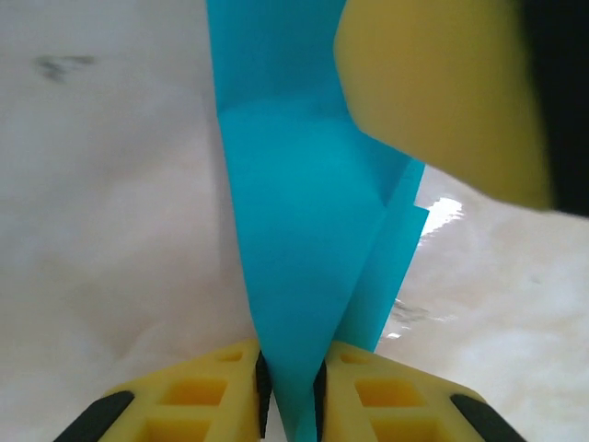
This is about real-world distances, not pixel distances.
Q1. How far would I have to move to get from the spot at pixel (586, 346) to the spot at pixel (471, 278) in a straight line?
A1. About 42 millimetres.

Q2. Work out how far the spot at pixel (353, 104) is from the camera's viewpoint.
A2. About 62 millimetres.

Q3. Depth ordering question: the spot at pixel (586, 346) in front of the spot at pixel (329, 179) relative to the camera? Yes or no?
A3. No.

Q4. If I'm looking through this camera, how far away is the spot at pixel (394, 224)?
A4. About 88 millimetres.

